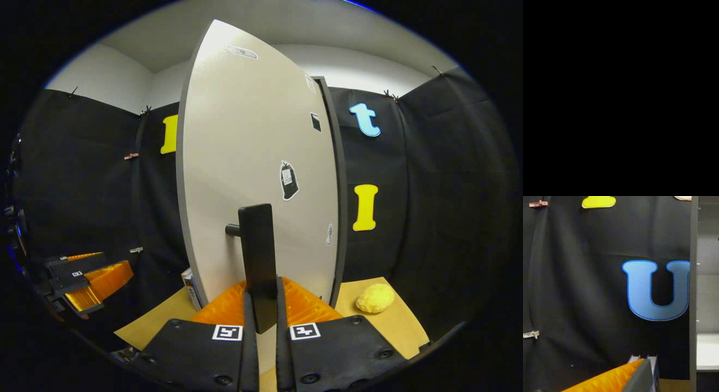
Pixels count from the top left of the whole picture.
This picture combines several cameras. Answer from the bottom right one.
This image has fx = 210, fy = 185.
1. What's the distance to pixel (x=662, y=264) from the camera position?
~84.4 centimetres
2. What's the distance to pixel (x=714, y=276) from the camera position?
~64.8 centimetres
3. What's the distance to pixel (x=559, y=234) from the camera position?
~94.9 centimetres
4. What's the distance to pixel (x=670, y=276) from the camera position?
~83.6 centimetres
